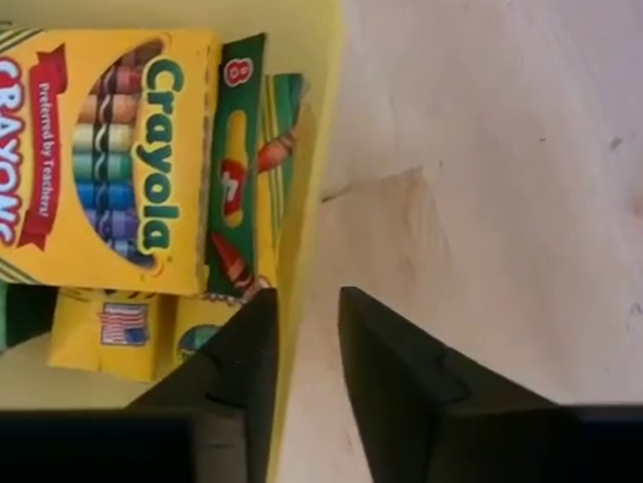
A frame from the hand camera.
Prompt: Need depth of the spot at (443, 6) from the camera. Report lengths in cm.
Response: About 14.8 cm

Prompt: If I'm looking through this camera, how far away is the spot at (540, 310) (cm)?
Response: About 14.9 cm

Prompt: Find the distance between the spot at (116, 228) and the camera. Report lengths in cm.
Response: About 12.2 cm

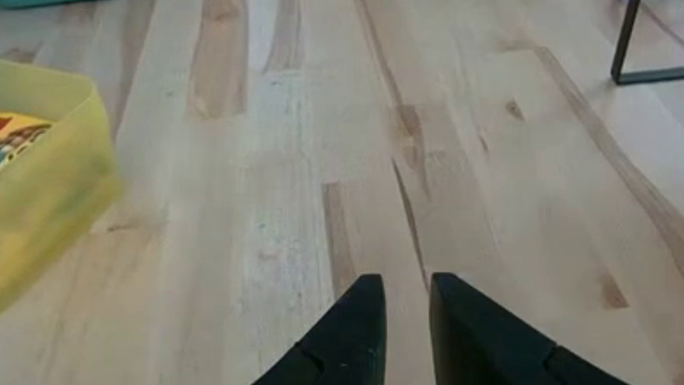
Prompt: Need depth of the spot at (495, 186) from the camera. Report lengths in cm.
Response: About 31.2 cm

Prompt: If I'm looking through this camera, how far away is the spot at (469, 51) (cm)?
Response: About 41.6 cm

Prompt: Find the distance between the spot at (243, 158) and the camera. Report lengths in cm.
Response: About 35.2 cm

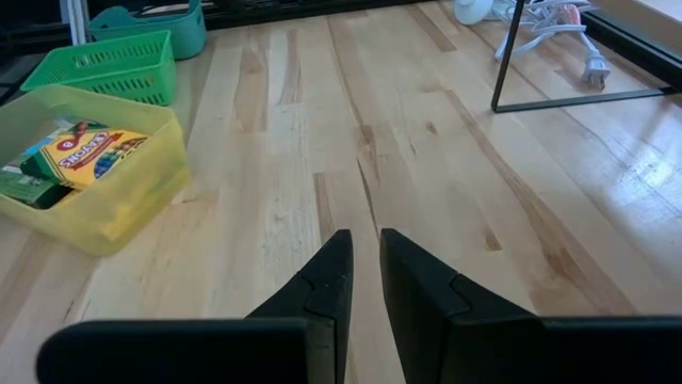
Prompt: Need depth of the spot at (38, 17) from the camera. Report lengths in cm.
Response: About 62.1 cm

Prompt: If I'm looking through this camera, how far away is the spot at (536, 268) (cm)?
Response: About 24.2 cm

Prompt: Find the distance between the spot at (41, 104) and the camera. Report lengths in cm.
Response: About 35.2 cm

